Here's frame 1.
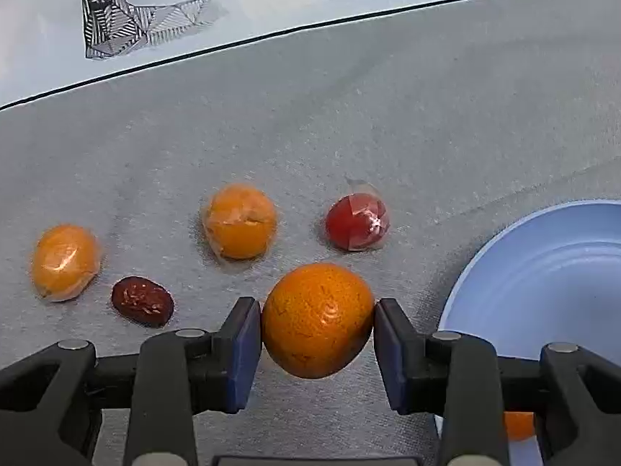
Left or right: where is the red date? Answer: Left
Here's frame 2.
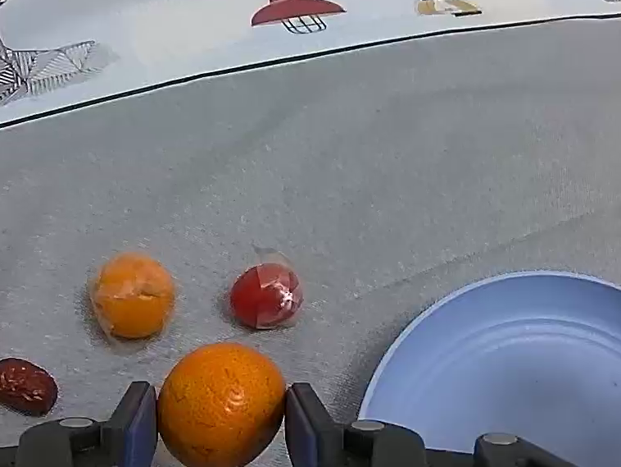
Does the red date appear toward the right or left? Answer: Left
